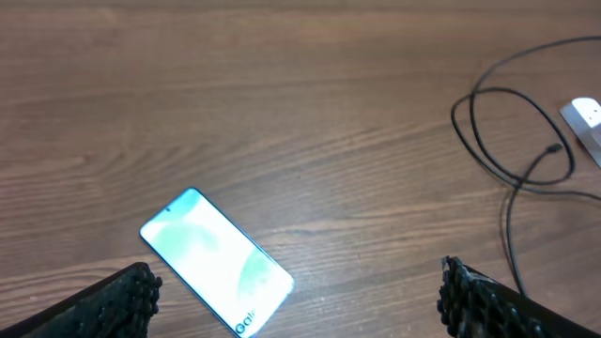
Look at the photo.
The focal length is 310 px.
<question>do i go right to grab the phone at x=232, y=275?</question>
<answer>No</answer>
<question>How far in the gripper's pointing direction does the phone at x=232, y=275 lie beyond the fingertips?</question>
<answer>15.9 cm</answer>
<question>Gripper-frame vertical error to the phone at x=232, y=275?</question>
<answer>16.0 cm down</answer>
